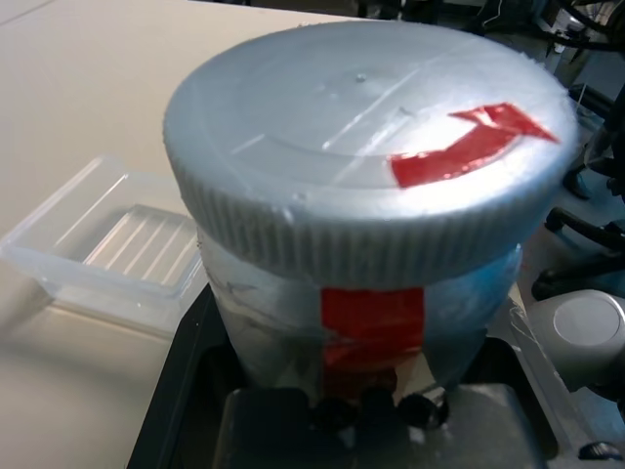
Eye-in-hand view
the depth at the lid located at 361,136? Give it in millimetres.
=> 57 mm
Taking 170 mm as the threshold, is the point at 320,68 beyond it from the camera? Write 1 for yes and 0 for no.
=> 0
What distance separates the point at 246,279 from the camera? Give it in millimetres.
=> 63 mm
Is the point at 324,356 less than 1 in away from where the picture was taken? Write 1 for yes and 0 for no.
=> 0
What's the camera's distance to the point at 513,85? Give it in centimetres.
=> 6.4 cm
